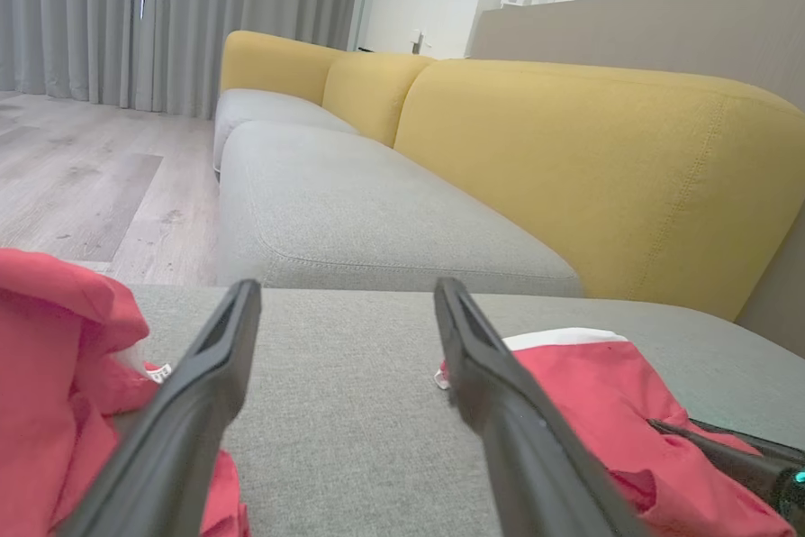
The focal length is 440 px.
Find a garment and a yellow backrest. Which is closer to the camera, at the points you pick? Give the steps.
Garment: at (698, 509), depth ≈ 18.3 cm
Yellow backrest: at (642, 164), depth ≈ 69.6 cm
Compare the depths: 18.3 < 69.6
Closer to the camera: garment
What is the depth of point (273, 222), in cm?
63.9
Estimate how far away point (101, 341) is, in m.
0.19
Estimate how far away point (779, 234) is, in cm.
71.3
